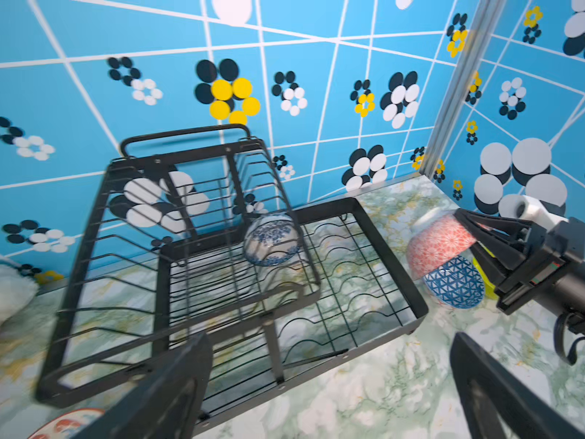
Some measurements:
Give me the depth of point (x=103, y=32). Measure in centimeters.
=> Depth: 34.8 cm.
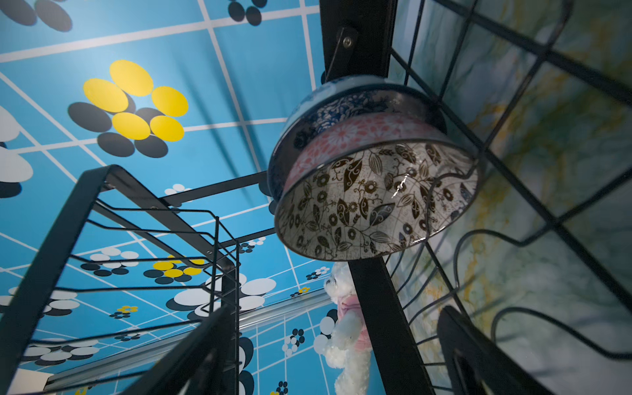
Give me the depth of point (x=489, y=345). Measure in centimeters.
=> Depth: 7.0 cm.
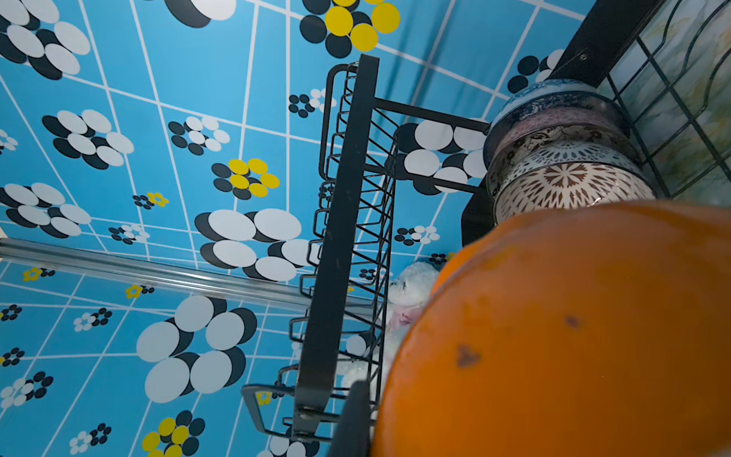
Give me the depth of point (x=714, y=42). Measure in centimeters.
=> Depth: 23.6 cm.
